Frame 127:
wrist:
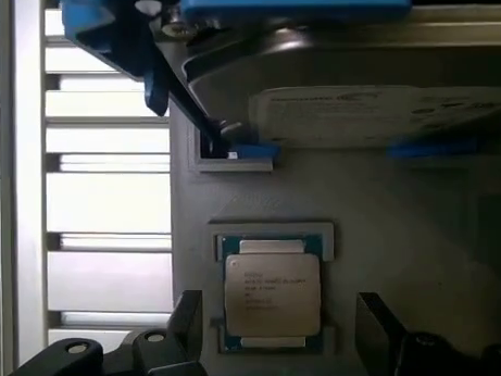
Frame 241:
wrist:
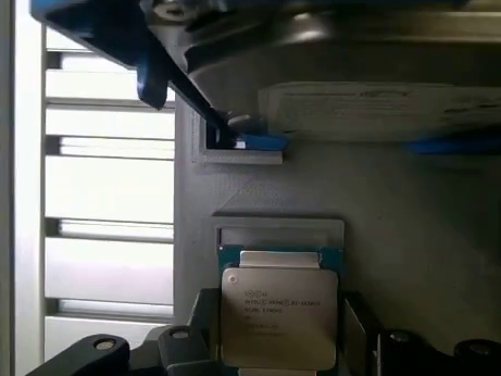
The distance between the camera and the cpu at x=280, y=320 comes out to 14 cm.
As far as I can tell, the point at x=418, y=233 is 19 cm from the camera.
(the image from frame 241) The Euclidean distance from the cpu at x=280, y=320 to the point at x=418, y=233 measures 8 cm.
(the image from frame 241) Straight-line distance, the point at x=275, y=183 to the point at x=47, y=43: 13 cm.
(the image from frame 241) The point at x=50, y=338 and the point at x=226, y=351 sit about 11 cm from each other.
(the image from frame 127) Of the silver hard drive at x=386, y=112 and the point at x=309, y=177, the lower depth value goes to the silver hard drive at x=386, y=112.
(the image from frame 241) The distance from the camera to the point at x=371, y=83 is 7 cm.
